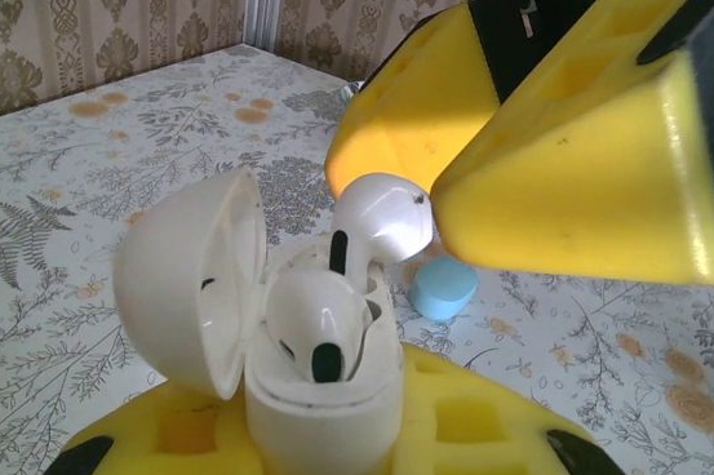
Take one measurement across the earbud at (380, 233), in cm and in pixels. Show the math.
Real size ≈ 1.4 cm
Edge pixels: (346, 188), (401, 260)
Apparent size = √((401 − 346)² + (260 − 188)²) = 91 px
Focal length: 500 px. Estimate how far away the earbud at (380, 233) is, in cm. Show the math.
Distance = focal length × real size / apparent size = 500 × 1.4 / 91 = 7.7 cm
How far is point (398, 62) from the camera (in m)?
0.14
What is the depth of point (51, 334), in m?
0.31
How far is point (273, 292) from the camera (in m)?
0.07
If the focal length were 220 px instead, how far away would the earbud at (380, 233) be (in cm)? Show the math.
Distance = focal length × real size / apparent size = 220 × 1.4 / 91 = 3.4 cm
